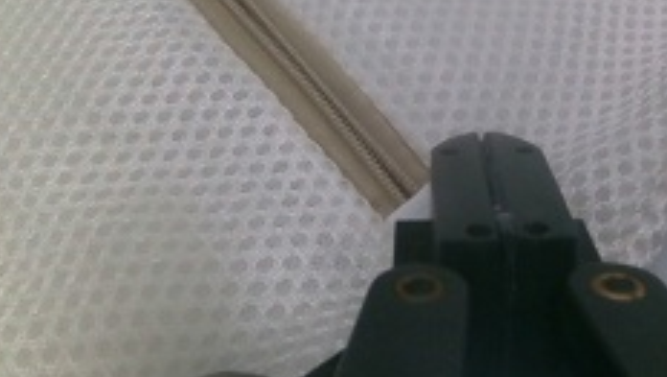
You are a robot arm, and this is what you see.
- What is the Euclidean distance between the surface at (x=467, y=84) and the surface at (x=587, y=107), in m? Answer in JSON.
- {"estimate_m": 0.020}
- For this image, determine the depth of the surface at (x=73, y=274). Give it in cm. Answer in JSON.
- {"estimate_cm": 9.0}
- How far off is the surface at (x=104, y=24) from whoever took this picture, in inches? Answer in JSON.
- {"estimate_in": 4.8}
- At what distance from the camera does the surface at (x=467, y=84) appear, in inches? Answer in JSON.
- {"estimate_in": 4.0}
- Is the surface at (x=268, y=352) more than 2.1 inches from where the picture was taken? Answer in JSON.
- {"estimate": true}
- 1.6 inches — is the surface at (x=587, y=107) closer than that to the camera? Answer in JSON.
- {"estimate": false}
